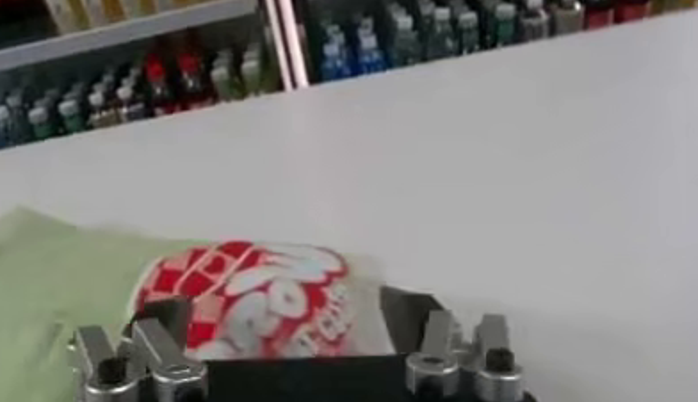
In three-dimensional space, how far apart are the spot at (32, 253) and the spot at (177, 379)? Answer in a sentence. The distance is about 21.9 centimeters.
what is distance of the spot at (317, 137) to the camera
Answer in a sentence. It's roughly 41.1 centimeters from the lens.
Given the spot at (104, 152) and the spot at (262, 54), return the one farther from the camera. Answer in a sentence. It would be the spot at (262, 54).
